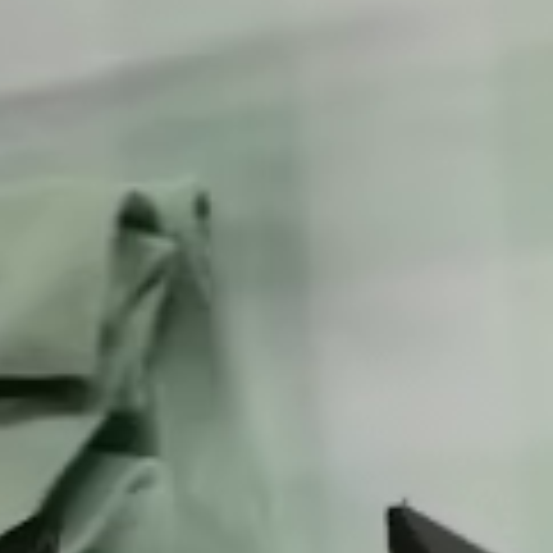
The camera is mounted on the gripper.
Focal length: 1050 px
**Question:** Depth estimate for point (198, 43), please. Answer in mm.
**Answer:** The z-distance from the camera to point (198, 43) is 223 mm.

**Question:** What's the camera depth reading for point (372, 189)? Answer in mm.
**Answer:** In this image, the depth of point (372, 189) is roughly 214 mm.

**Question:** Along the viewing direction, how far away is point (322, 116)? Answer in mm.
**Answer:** From where the picture was taken, point (322, 116) is about 217 mm away.

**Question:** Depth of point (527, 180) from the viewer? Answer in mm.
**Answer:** Along the camera's viewing axis, point (527, 180) is 207 mm out.

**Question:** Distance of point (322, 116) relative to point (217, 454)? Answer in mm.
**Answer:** In the real scene, point (217, 454) and point (322, 116) are separated by 74 mm, point to point.

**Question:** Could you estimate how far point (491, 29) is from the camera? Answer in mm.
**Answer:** Point (491, 29) appears at a camera distance of 209 mm.

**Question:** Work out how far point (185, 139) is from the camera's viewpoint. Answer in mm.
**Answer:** The camera's distance to point (185, 139) comes out to 224 mm.

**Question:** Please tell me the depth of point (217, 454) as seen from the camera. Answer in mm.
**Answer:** Seen from the camera, point (217, 454) lies at a depth of 221 mm.

